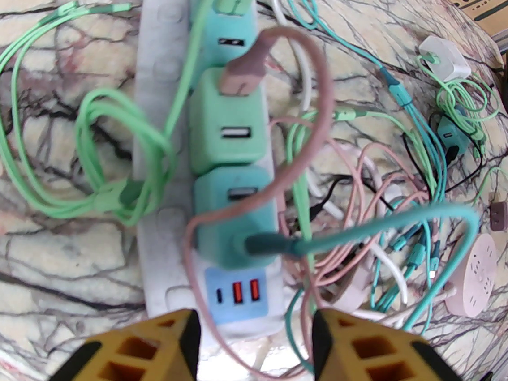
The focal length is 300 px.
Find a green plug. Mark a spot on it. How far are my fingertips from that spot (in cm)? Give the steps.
Where the fingertips would meet: pixel (243, 312), depth ≈ 9.2 cm
Green plug: pixel (226, 132), depth ≈ 13.6 cm
Ahead = object depth − fingertip depth = 13.6 − 9.2 = 4.4 cm
Right of the fingertips ≈ -1.0 cm
Down from the fingertips ≈ -6.5 cm
Total distance = √(ahead² + right² + down²) = √(4.4² + (-1.0)² + (-6.5)²) = 7.9 cm
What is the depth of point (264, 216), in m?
0.13
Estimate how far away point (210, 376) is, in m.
0.17
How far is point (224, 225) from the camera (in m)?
0.13
